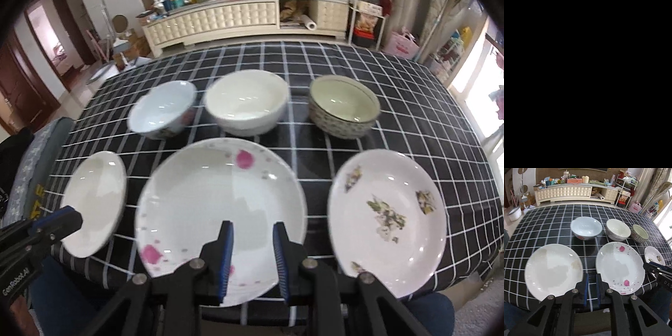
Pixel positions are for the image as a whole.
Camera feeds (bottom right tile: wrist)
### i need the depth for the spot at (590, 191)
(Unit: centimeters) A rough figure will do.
118 cm.

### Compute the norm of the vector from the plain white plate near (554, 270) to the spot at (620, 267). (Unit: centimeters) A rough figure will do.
21 cm.

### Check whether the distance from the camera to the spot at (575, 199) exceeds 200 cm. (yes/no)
No.

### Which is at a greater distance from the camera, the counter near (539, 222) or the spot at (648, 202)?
The spot at (648, 202).

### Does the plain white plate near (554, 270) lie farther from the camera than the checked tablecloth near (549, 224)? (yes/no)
No.

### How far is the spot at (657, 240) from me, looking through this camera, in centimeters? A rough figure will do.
39 cm.

